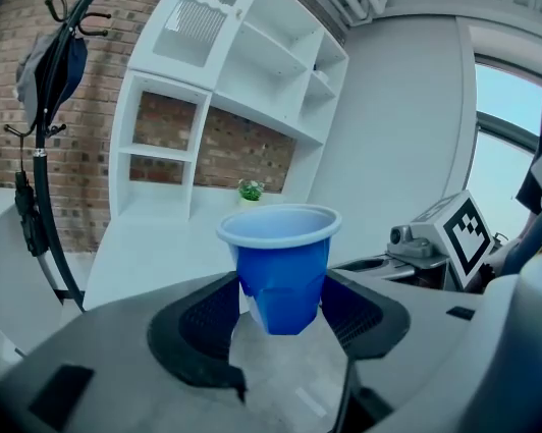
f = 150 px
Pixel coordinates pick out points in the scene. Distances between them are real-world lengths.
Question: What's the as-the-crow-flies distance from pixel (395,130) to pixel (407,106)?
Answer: Approximately 16.2 centimeters.

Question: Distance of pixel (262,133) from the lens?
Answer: Approximately 94.6 centimeters.

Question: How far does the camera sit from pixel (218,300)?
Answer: Approximately 7.2 centimeters.

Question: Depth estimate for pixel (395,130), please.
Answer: Approximately 57.6 centimeters.

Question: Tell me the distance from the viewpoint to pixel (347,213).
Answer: Approximately 81.6 centimeters.

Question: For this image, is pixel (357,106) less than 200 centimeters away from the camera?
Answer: Yes.

